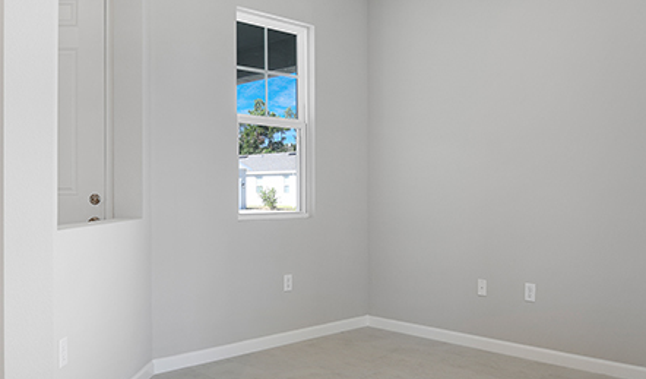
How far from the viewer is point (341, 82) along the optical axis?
5080mm

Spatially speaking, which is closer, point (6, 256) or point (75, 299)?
point (6, 256)

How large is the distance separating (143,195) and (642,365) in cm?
303

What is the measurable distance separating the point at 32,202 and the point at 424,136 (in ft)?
10.4

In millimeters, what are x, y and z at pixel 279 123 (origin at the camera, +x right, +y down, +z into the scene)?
(-315, -484, 4740)

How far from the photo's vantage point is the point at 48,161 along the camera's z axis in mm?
2398

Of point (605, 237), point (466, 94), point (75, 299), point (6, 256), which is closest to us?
point (6, 256)

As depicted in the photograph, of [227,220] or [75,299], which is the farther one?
[227,220]

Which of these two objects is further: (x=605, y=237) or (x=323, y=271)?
(x=323, y=271)

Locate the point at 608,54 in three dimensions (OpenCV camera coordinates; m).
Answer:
(1.72, -0.81, 3.83)

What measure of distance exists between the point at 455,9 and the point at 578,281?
6.91 feet

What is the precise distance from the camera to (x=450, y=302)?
4685 mm

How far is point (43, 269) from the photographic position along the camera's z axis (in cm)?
236

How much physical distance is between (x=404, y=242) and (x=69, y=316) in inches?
112

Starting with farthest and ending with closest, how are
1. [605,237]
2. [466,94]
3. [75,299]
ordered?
[466,94] > [605,237] > [75,299]

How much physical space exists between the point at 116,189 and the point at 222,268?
3.00 ft

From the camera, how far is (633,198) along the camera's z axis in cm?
373

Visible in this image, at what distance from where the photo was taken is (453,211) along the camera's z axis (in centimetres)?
469

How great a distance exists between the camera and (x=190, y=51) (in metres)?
4.06

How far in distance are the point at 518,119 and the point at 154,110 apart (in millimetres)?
2361

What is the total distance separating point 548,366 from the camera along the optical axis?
3993 mm

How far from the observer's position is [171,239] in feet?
13.1

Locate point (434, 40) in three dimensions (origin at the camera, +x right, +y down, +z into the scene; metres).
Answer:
(0.84, -1.12, 4.81)
